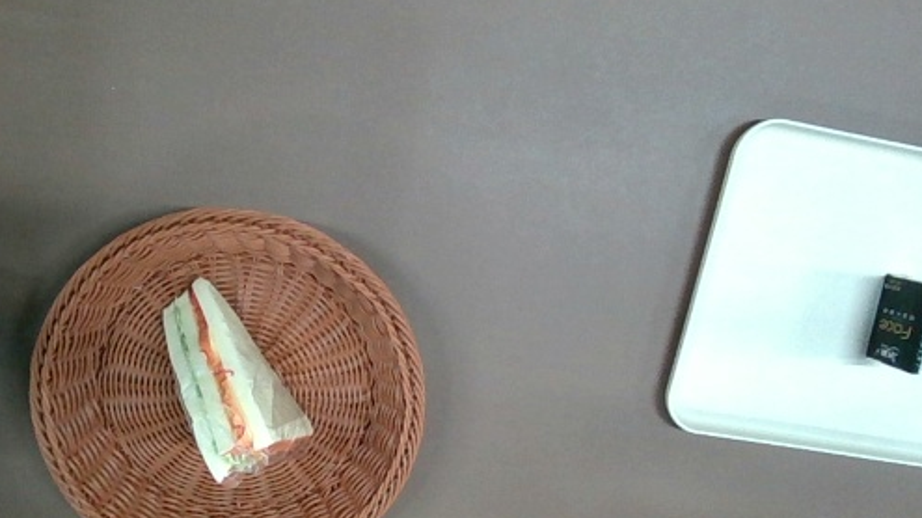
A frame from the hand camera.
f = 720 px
Which is physically smaller: the sandwich at pixel x=248, y=422, or the basket at pixel x=326, y=323?
Answer: The sandwich
If the camera stays put, does the sandwich at pixel x=248, y=422 need to go right or left to end up horizontally centred?
Answer: Right
Which direction in the image, down or up, should the sandwich at pixel x=248, y=422 be moved toward the basket at pixel x=326, y=323?
Answer: Up
